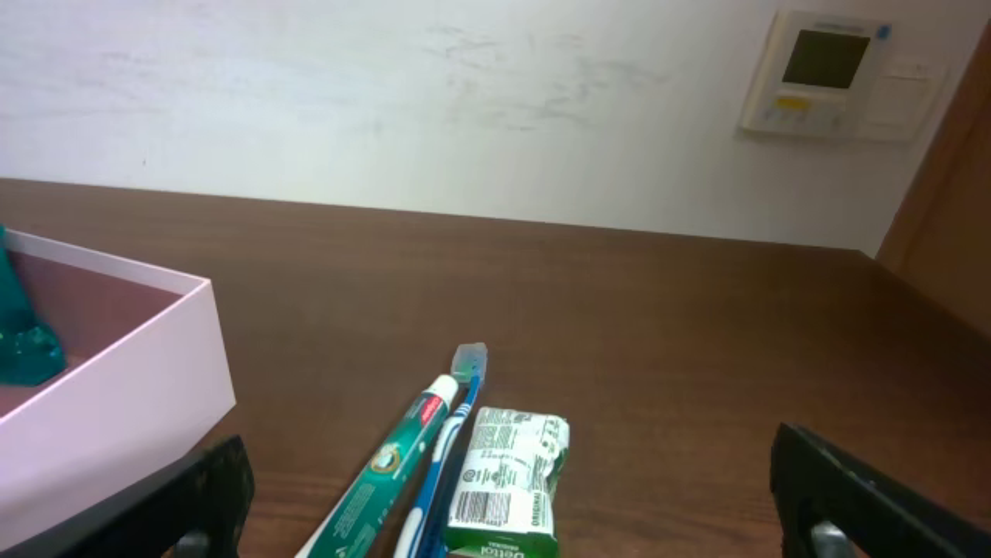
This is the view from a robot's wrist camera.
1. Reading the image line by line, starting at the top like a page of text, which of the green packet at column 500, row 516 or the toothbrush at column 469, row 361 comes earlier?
the toothbrush
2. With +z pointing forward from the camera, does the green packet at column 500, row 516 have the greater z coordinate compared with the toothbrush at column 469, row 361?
no
